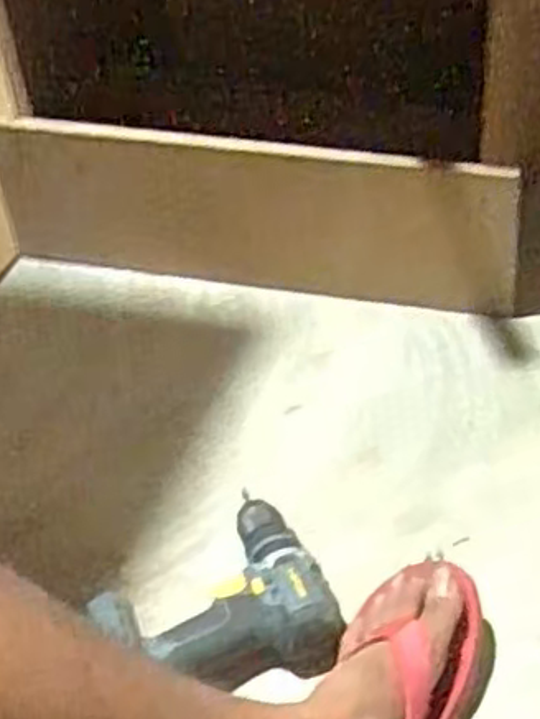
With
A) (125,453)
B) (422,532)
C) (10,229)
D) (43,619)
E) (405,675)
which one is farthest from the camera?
(10,229)

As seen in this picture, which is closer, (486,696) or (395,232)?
(486,696)

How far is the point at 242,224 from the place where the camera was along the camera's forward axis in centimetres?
120.0

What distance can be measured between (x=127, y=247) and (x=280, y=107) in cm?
26.8

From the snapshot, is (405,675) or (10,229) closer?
(405,675)

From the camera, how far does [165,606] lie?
0.859 meters

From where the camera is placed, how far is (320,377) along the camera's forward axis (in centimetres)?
105.5

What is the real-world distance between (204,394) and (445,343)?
0.264 meters

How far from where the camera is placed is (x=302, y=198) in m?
1.134

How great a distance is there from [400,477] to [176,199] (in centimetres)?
44.1

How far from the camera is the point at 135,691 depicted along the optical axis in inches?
23.81

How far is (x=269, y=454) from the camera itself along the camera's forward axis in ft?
3.267

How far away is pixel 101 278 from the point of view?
1.252m

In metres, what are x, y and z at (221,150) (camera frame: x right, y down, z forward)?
(-0.052, -0.226, 1.116)

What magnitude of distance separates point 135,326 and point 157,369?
0.081 m

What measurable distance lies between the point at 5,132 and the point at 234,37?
282 millimetres

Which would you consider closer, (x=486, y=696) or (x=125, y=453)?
(x=486, y=696)

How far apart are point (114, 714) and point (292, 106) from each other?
735mm

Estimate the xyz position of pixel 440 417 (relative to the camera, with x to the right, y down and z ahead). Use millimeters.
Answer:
(171, 58, 1018)

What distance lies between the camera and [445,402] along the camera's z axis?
3.392ft

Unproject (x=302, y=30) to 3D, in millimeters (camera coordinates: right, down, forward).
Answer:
(33, -332, 1034)

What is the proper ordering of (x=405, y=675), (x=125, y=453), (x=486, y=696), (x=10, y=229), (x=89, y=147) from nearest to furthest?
(x=405, y=675), (x=486, y=696), (x=125, y=453), (x=89, y=147), (x=10, y=229)

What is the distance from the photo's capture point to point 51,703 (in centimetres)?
58.1
